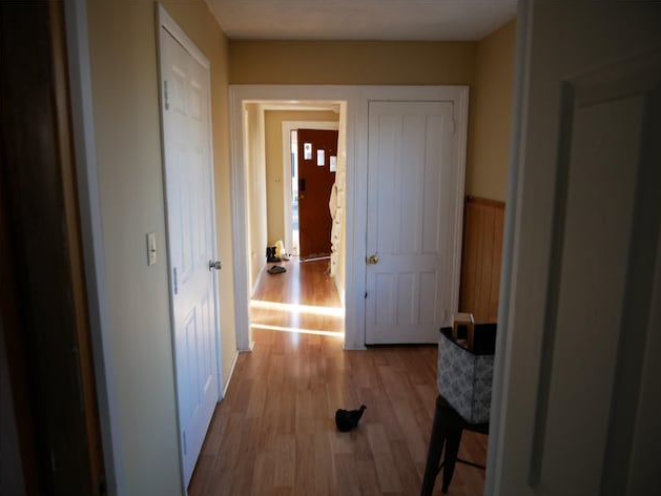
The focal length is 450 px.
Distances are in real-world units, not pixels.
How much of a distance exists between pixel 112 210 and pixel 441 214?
2.73 meters

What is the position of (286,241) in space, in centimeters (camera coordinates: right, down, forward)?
(-71, -11, 719)

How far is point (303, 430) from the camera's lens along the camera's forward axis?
8.28 feet

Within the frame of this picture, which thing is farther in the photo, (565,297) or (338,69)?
(338,69)

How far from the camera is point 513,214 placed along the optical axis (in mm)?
868

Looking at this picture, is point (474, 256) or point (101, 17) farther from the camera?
point (474, 256)

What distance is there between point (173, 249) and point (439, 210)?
2.27 meters

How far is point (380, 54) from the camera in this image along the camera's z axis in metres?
3.29

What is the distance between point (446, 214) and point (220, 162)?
176cm

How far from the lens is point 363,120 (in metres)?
3.33

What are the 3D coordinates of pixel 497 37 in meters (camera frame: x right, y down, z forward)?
(1.11, -1.40, 2.96)

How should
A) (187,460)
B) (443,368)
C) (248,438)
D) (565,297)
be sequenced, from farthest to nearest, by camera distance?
(248,438), (187,460), (443,368), (565,297)

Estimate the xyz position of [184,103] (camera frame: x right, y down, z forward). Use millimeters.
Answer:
(-658, -651, 2010)

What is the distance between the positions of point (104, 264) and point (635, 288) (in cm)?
108

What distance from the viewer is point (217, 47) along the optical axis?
280cm

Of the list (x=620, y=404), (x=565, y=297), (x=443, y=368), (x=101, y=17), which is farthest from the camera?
(x=443, y=368)

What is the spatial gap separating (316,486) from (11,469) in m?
1.51

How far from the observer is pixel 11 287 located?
82 cm

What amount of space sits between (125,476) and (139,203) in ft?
2.61

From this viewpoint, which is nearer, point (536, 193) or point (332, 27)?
point (536, 193)

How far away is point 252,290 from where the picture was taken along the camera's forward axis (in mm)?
5197

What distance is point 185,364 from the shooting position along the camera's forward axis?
2009mm

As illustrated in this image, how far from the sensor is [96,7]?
1.11 metres
